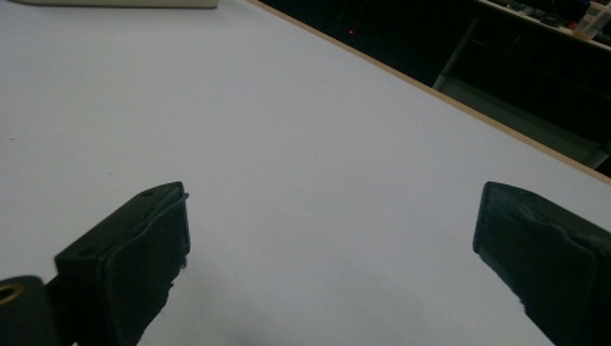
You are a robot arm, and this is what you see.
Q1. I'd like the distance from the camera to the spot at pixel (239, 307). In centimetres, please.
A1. 13.7 cm

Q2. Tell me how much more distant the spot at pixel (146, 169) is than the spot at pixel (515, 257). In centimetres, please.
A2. 10.9 cm

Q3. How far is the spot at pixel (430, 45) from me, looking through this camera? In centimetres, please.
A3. 157.3 cm

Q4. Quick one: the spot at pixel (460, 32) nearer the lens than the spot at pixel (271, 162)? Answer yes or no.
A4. no

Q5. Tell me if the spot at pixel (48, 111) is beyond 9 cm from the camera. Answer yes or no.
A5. yes

